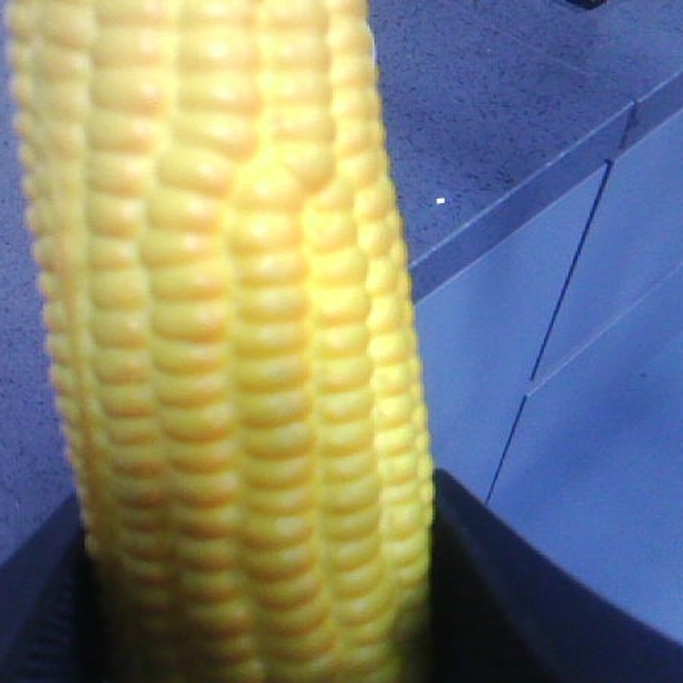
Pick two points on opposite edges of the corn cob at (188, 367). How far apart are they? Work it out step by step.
Real span: about 4.4 cm
Opposite edges: (53, 384), (414, 340)
Apparent span = sqrt((414 - 53)^2 + (384 - 340)^2) = 364 px
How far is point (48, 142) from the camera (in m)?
0.081
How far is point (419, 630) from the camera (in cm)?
9.4
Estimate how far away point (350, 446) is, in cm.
8.4
